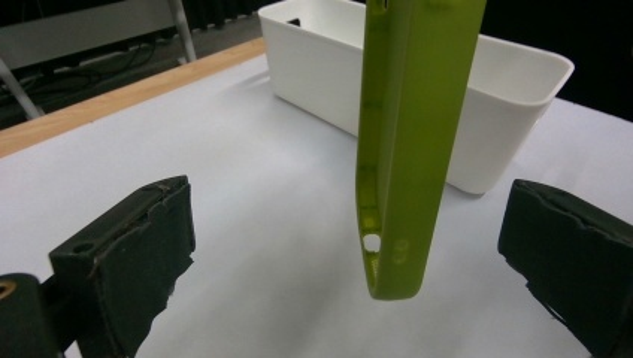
Input: What's the distance to the spot at 115,39 from the camera position?
Output: ~149.4 cm
Input: Distance between the spot at 282,35 and the spot at 115,39 please
Output: ~156.7 cm
Input: Need depth of the spot at 282,35 from the camera.
Output: ~31.7 cm
Input: How far apart are the spot at 333,291 and the spot at 472,152 in real space, point to point?
Output: ~14.7 cm
Input: From where this photo was taken, how far away is the spot at 360,285?
Output: ~21.8 cm
